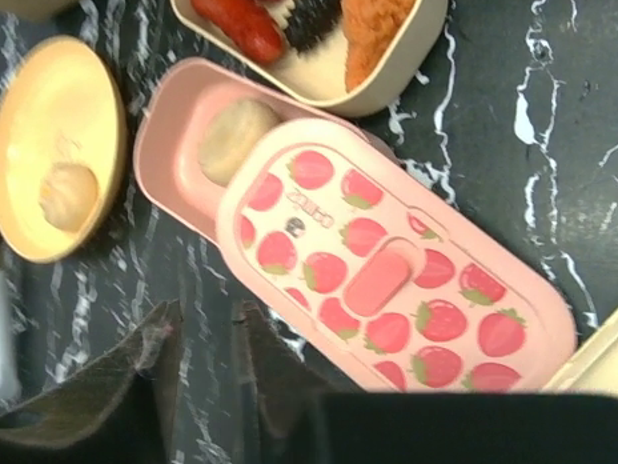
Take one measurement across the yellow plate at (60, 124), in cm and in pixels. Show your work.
True size ≈ 19.7 cm
Edges: (31, 261), (83, 43)
Apparent size = √((83 - 31)² + (261 - 43)²) = 224 px
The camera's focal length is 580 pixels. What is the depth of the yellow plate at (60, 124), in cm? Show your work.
Depth = focal length · true size / apparent size = 580 · 19.7 / 224 = 51.0 cm
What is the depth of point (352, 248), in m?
0.296
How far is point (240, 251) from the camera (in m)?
0.323
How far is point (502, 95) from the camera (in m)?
0.299
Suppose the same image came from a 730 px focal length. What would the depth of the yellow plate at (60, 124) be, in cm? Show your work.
Depth = focal length · true size / apparent size = 730 · 19.7 / 224 = 64.2 cm
